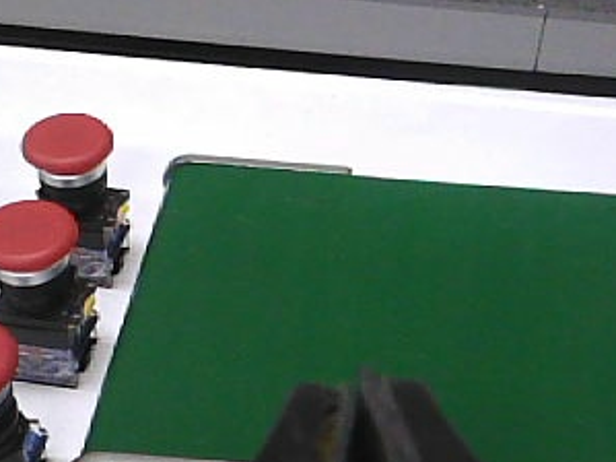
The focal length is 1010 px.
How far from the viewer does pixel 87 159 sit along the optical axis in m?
0.428

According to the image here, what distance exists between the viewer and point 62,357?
419 mm

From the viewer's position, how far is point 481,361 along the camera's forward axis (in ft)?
1.165

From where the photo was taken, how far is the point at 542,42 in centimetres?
58.3

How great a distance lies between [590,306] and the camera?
1.234 feet

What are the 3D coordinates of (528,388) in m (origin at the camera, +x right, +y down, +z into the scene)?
(0.076, 0.054, 0.347)

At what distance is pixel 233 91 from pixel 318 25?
0.063 m

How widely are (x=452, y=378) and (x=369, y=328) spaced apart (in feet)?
0.118

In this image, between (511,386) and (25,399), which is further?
(25,399)

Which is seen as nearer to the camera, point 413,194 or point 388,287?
point 388,287

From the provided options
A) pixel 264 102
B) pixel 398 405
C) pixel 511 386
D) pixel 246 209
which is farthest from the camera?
pixel 264 102

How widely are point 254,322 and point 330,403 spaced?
0.264 metres

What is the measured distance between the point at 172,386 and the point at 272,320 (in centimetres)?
4.5

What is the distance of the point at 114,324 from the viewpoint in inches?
18.05

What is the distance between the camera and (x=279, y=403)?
34.2cm

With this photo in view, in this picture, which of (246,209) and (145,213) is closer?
(246,209)

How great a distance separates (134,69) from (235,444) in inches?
13.15

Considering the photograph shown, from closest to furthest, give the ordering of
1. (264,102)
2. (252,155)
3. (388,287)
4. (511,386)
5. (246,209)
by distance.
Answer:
(511,386), (388,287), (246,209), (252,155), (264,102)

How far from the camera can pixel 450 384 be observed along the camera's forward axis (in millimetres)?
347

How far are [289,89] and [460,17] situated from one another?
108 mm

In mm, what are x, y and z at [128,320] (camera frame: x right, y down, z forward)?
(-64, 32, 367)

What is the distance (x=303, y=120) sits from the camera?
572mm

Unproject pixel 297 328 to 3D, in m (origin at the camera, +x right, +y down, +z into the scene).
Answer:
(-0.004, 0.035, 0.365)
